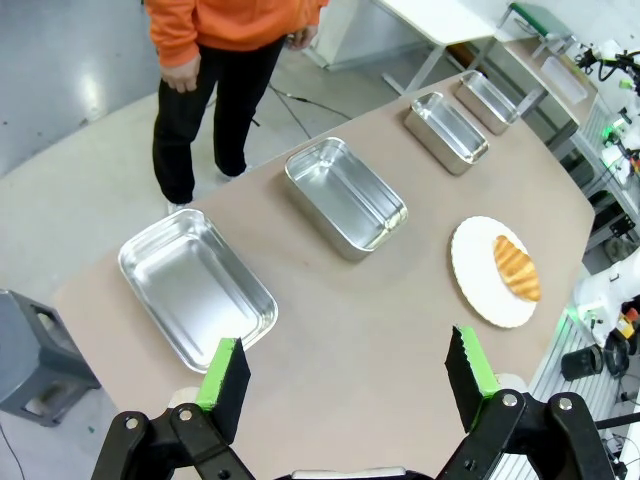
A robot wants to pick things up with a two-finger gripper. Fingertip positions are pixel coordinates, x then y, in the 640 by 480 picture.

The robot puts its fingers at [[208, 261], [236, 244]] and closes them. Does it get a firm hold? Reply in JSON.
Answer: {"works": true}

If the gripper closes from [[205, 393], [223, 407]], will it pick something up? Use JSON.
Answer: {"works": false, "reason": "misses"}

